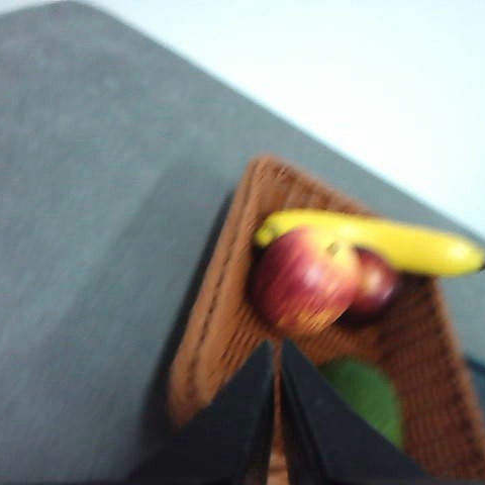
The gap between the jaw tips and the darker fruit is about 23.6 cm.
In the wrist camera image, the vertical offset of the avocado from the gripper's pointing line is 9.1 cm down.
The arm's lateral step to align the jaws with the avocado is 4.6 cm right.
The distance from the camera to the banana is 38.6 cm.
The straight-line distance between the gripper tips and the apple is 16.8 cm.
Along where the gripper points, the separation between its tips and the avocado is 9.6 cm.
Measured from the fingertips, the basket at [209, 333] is 9.8 cm away.
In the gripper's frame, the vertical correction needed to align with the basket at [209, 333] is 4.4 cm down.
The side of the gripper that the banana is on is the right.
